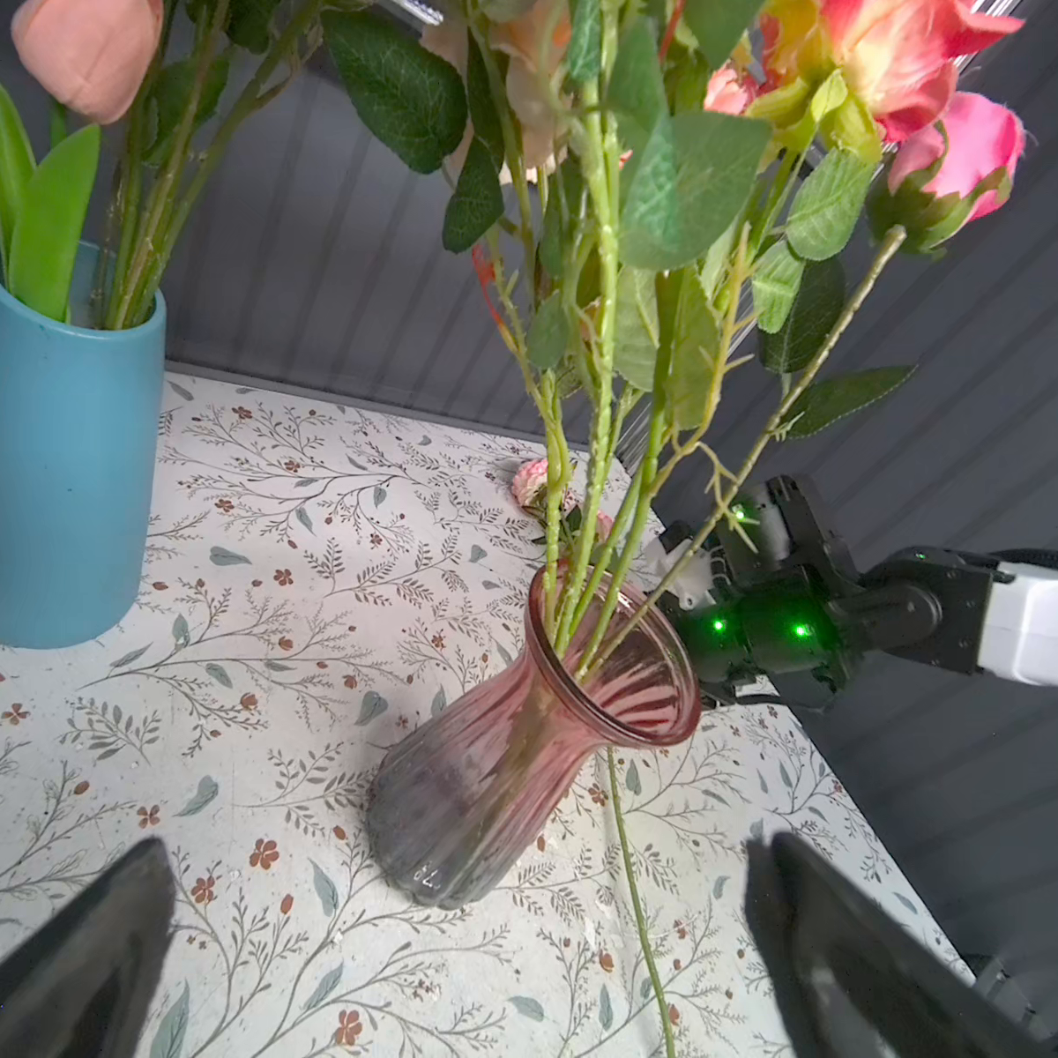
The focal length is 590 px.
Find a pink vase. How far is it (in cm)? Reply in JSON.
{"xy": [473, 780], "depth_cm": 31.6}
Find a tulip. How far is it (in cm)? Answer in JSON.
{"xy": [85, 41], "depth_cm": 19.1}
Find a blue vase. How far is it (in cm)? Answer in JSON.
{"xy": [61, 398], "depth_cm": 25.8}
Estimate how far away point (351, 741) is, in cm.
42.7
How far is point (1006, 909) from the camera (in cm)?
60.9
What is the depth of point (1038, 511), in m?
0.605
